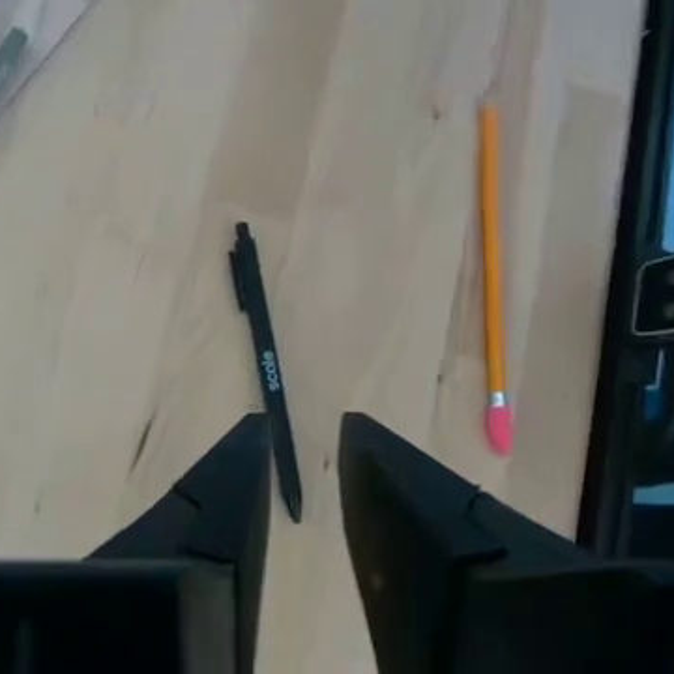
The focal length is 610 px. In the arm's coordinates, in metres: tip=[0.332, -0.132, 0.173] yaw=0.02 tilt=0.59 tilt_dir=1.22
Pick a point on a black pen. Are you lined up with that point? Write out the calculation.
Black pen: pixel (246, 259)
Where the gripper would land: (181, 460)
Error right in the image ≈ 0.029 m
Error up in the image ≈ 0.096 m
Image right, in the arm's axes = (cos(yaw), sin(yaw)) = (cos(0.02), sin(0.02)) = (1.000, 0.020)
Image up, in the arm's axes = (-sin(yaw), cos(yaw)) = (-0.020, 1.000)
Move = error right × image right + error up × image up = 0.029 × (1.000, 0.020) + 0.096 × (-0.020, 1.000) = (0.027, 0.097) m
New position = tip + move = (0.332, -0.132) + (0.027, 0.097) = (0.359, -0.035) m
Length of the move = √(0.027² + 0.097²) = 0.101 m
Lined up (within 0.02 m)? 0.101 ≥ 0.02, so no
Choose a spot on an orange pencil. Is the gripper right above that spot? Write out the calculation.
Orange pencil: pixel (498, 418)
Where the gripper would land: (181, 460)
Error right in the image ≈ 0.160 m
Error up in the image ≈ 0.021 m
Image right, in the arm's axes = (cos(yaw), sin(yaw)) = (cos(0.02), sin(0.02)) = (1.000, 0.020)
Image up, in the arm's axes = (-sin(yaw), cos(yaw)) = (-0.020, 1.000)
Move = error right × image right + error up × image up = 0.160 × (1.000, 0.020) + 0.021 × (-0.020, 1.000) = (0.160, 0.024) m
New position = tip + move = (0.332, -0.132) + (0.160, 0.024) = (0.492, -0.108) m
Length of the move = √(0.160² + 0.024²) = 0.162 m
Lined up (within 0.02 m)? 0.162 ≥ 0.02, so no
